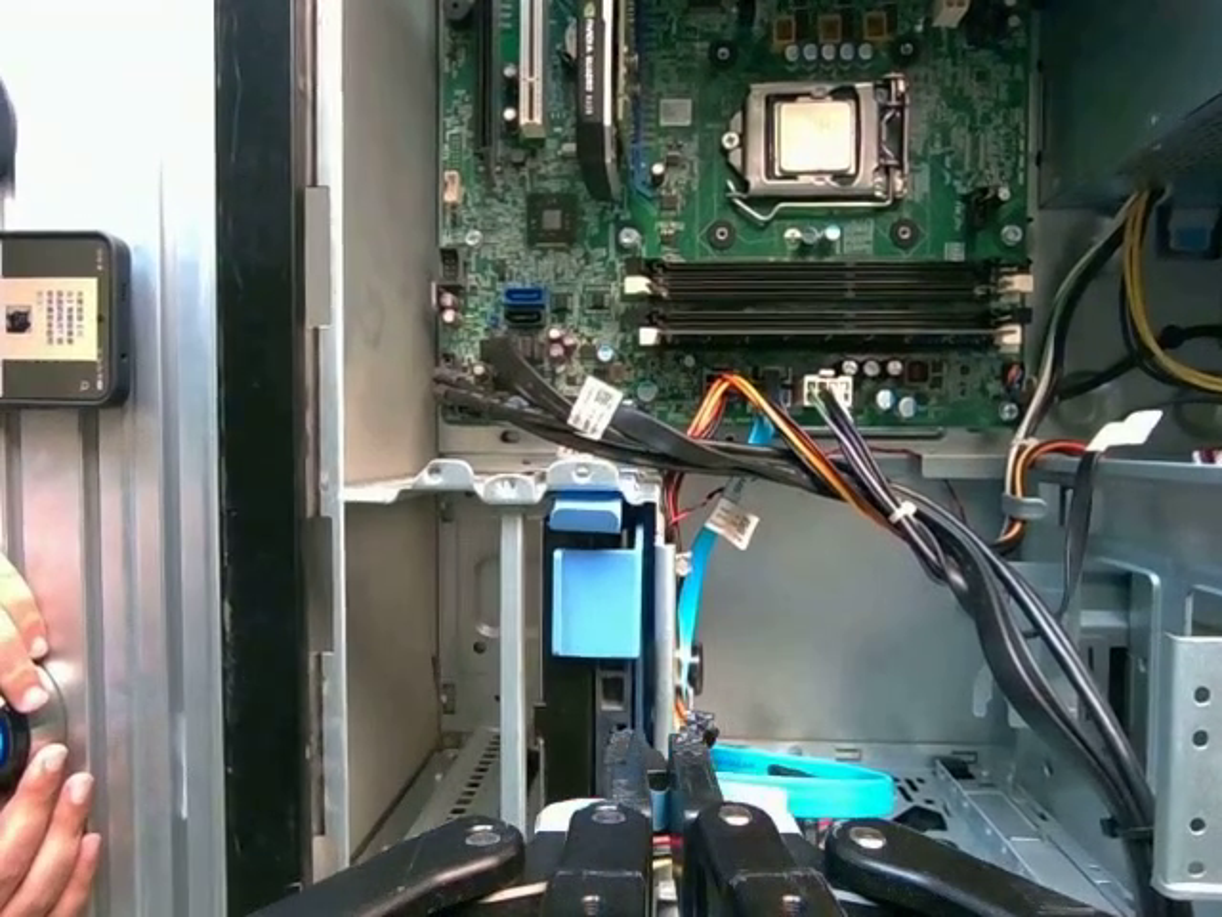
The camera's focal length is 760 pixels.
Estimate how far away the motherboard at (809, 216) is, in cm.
31.6
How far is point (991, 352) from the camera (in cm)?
31.1
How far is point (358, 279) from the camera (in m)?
0.24
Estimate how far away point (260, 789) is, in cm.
17.2
